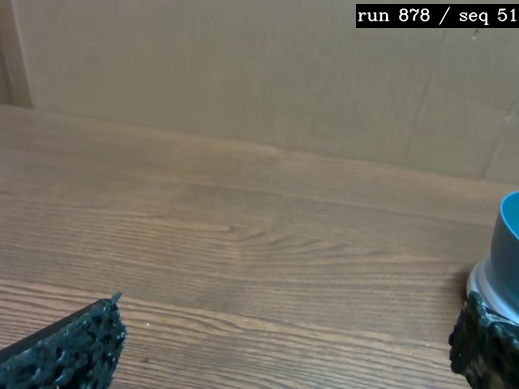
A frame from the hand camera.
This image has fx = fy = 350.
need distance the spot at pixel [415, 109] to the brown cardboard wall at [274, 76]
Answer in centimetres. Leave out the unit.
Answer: 23
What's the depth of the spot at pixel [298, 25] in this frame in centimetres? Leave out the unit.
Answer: 51
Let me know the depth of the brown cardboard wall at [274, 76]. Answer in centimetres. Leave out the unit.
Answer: 56
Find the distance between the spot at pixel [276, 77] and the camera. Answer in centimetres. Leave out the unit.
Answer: 56
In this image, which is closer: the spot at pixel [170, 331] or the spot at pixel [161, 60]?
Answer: spot at pixel [170, 331]
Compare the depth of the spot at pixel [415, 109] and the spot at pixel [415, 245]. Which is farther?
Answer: spot at pixel [415, 109]
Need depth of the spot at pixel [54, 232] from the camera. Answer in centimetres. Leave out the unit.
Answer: 37
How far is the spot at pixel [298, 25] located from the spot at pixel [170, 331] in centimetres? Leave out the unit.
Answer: 44
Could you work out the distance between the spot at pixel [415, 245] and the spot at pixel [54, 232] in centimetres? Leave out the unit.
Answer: 39
